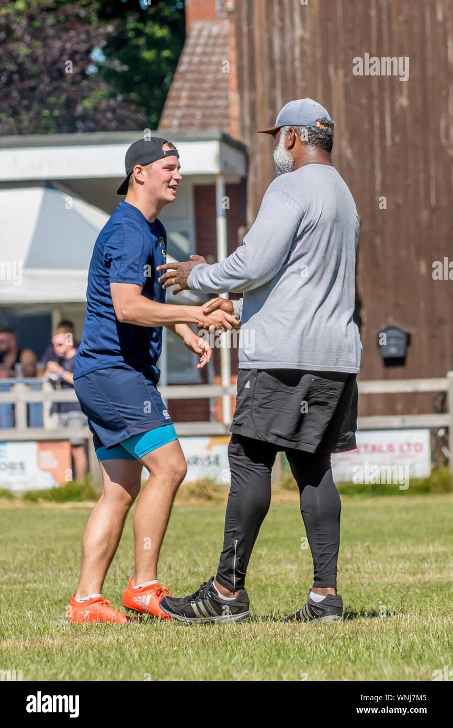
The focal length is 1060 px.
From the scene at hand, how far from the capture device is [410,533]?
8.45 meters

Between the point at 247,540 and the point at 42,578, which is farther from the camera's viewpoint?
the point at 42,578

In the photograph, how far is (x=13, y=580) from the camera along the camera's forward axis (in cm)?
637

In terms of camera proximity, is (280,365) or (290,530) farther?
(290,530)

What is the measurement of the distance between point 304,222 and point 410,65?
12741mm

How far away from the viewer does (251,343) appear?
438 cm

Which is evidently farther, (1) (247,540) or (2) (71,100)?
(2) (71,100)

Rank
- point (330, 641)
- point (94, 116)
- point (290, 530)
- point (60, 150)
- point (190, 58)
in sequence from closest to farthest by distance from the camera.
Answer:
point (330, 641) < point (290, 530) < point (60, 150) < point (190, 58) < point (94, 116)

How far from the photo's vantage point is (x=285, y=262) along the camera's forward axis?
4.37m

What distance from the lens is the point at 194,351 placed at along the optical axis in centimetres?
493

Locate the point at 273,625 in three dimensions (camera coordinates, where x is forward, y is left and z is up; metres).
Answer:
(4.37, -0.20, -1.08)

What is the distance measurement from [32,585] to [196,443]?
22.9ft

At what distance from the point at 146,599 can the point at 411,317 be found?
11.9 m

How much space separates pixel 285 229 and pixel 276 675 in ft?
5.85

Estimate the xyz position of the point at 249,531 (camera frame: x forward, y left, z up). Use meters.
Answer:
(4.41, -0.09, -0.70)

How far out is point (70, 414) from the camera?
13.2m

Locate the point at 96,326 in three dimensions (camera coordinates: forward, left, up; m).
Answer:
(4.78, 0.59, 0.17)

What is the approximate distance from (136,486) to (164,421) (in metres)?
0.41

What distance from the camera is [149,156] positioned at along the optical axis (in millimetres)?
4883

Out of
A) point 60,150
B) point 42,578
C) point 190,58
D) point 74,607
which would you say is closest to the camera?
point 74,607

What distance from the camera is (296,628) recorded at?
14.0 feet

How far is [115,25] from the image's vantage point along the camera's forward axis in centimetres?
2794

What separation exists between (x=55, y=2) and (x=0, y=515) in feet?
73.7
